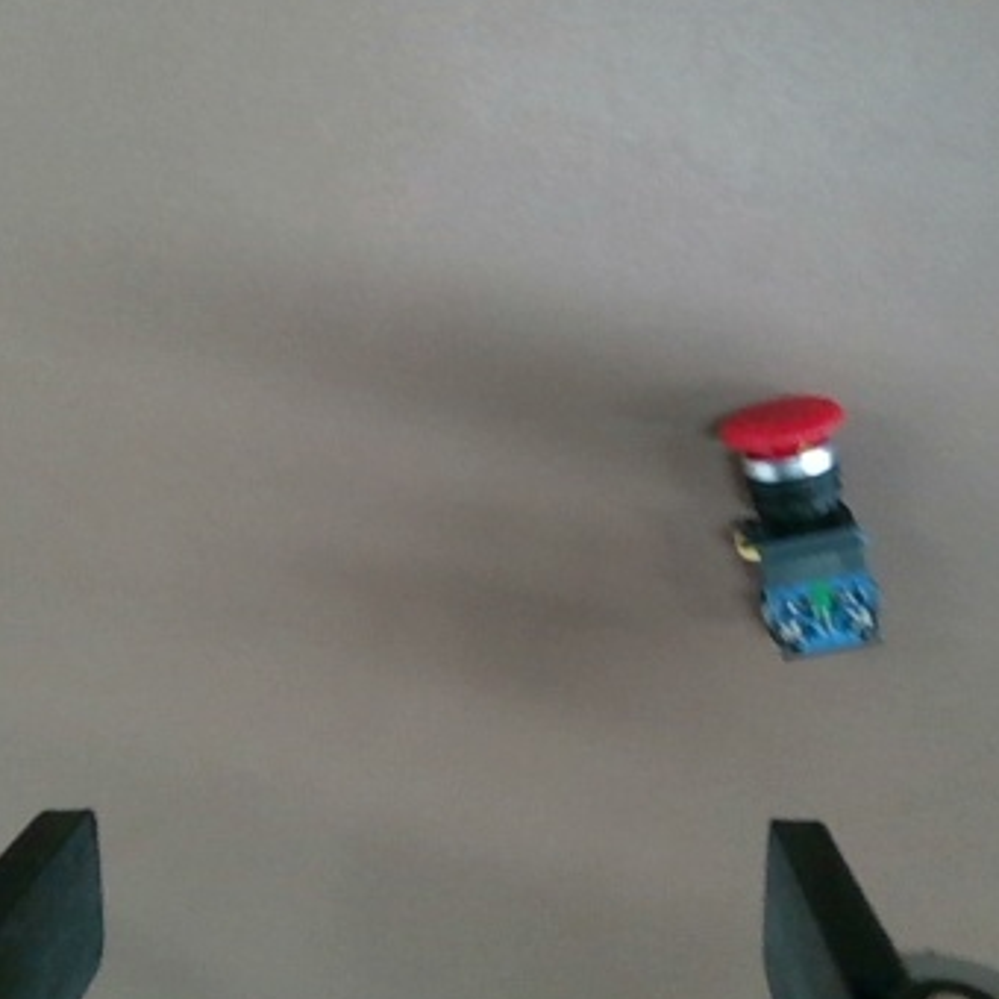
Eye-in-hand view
Sweeping right in the camera image, does the gripper travel toward or away from the red-capped button near column 800, row 503?
Toward.
To get the red-capped button near column 800, row 503 out of the picture by the longest sideways route, do I slide it right or left?
Left.
